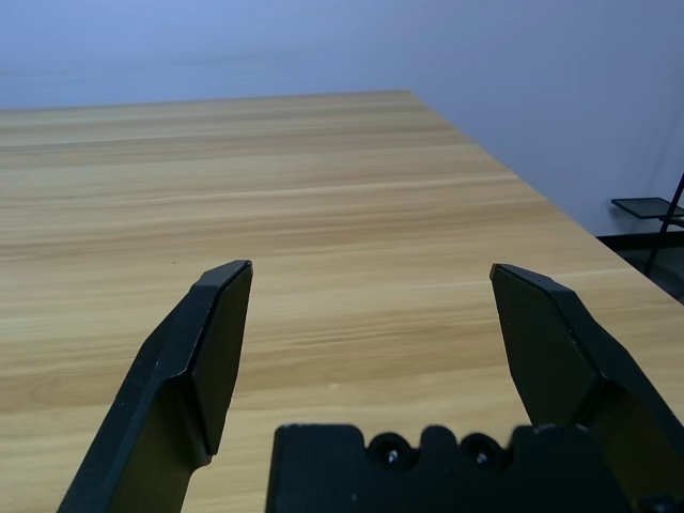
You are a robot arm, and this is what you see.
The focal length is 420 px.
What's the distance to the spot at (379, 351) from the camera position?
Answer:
Approximately 25.4 cm
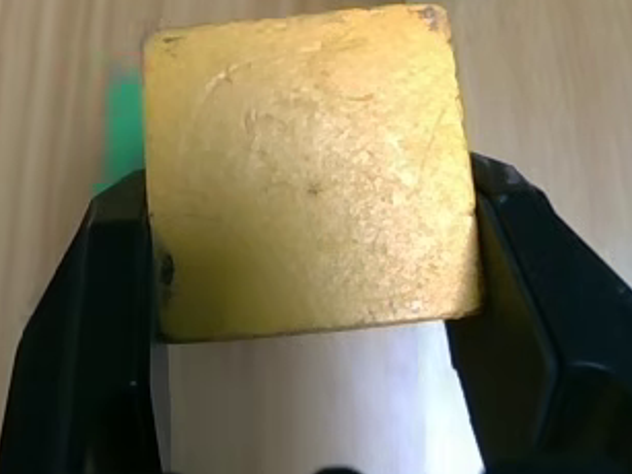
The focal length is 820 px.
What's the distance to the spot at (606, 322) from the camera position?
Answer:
Approximately 9.0 cm
